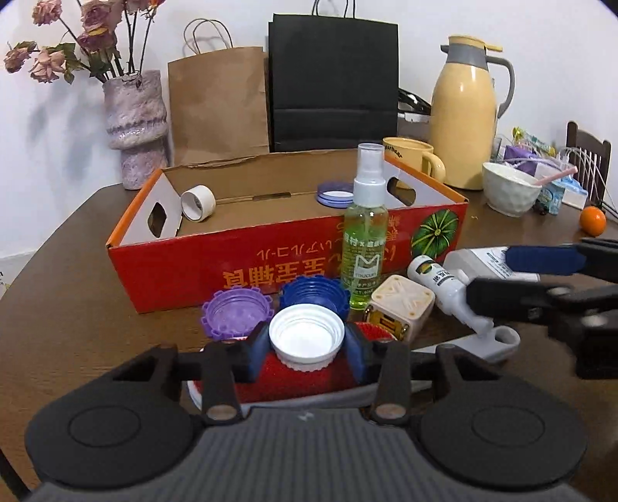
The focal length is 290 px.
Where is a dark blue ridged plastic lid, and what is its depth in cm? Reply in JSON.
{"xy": [314, 295], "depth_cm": 21.9}
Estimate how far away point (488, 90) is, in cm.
39.7
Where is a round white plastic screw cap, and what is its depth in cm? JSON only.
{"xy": [307, 337], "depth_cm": 14.0}
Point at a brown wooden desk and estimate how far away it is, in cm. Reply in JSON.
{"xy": [70, 309], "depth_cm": 22.2}
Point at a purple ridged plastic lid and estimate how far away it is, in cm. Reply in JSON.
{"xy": [236, 312], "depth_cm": 20.3}
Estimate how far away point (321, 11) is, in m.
0.47
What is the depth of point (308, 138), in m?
0.53
